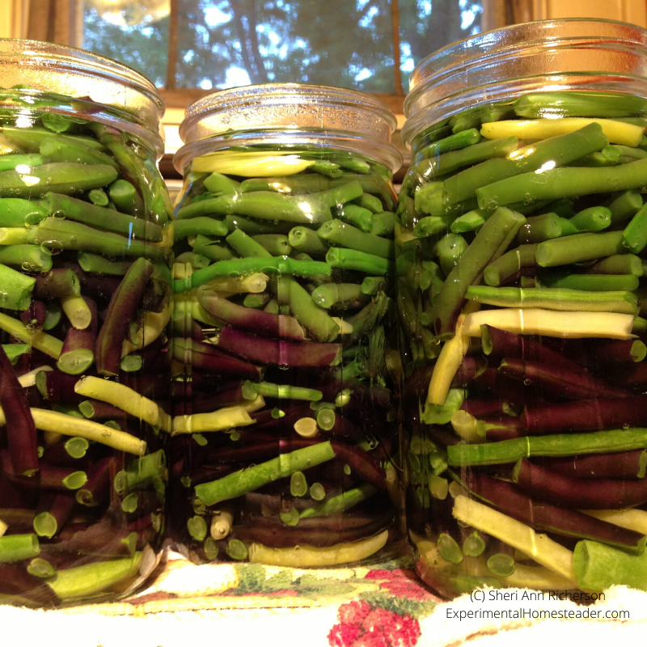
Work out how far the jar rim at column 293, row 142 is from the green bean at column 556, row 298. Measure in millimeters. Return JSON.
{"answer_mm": 120}
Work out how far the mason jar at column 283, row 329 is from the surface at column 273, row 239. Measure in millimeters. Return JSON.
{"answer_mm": 33}
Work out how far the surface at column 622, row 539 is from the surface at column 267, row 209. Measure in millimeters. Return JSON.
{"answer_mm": 162}
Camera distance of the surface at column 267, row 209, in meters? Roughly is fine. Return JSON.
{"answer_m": 0.34}
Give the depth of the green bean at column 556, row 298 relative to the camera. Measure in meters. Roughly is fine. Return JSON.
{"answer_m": 0.30}
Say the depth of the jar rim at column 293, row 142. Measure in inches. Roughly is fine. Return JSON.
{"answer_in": 14}
